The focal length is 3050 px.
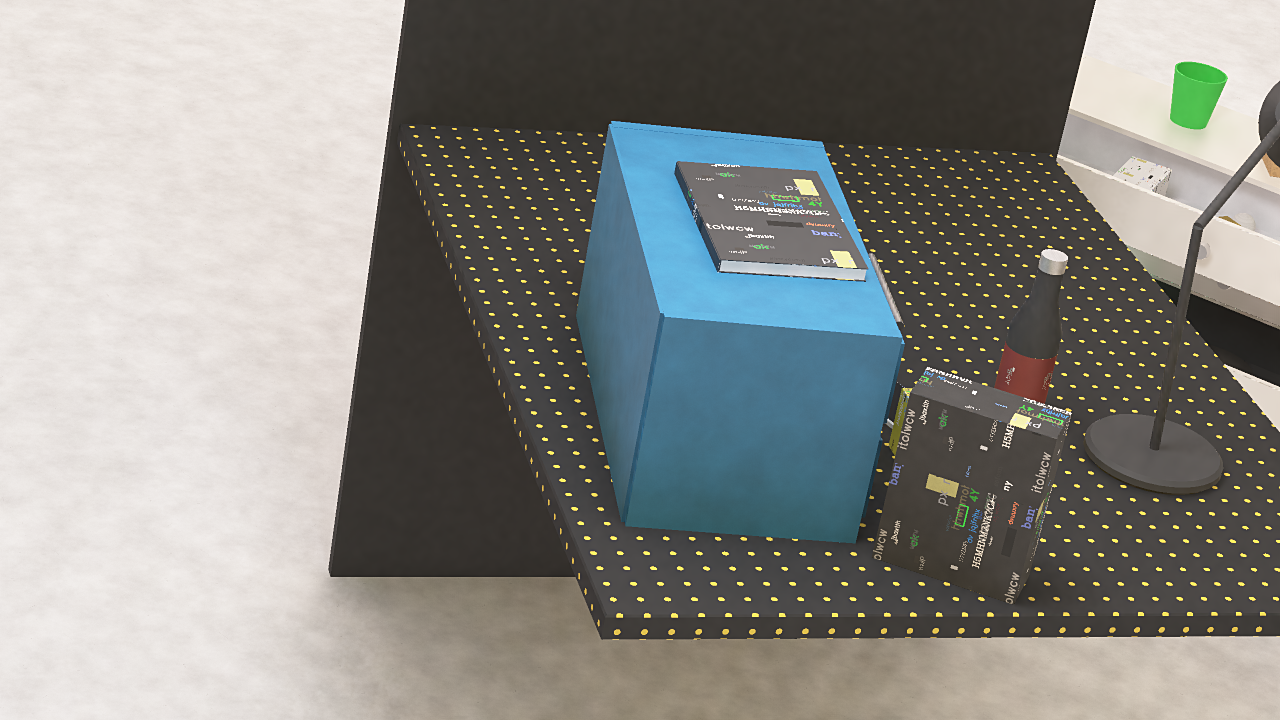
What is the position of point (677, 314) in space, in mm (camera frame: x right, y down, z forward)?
(38, -46, 3077)

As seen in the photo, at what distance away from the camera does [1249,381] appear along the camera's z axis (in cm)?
463.1

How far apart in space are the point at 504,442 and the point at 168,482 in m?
0.54

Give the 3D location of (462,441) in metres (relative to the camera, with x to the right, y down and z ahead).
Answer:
(-0.248, 0.114, 4.257)

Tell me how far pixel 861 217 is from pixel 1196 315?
1.13 meters

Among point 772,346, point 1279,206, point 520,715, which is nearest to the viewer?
point 772,346

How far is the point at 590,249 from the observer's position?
3526mm

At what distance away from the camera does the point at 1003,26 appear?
4141 millimetres

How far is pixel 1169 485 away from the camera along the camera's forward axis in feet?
11.24

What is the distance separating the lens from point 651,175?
3367 millimetres

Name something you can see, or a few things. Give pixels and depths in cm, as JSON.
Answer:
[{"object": "book", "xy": [769, 222], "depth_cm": 327.1}]

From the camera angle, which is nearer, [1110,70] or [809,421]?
[809,421]

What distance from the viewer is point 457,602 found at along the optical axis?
4.31 metres

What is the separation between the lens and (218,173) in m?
5.41

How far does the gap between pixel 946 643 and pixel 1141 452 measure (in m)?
1.00

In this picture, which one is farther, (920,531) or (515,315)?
(515,315)

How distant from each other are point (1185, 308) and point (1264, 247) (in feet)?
4.11

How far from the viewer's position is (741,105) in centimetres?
410.2
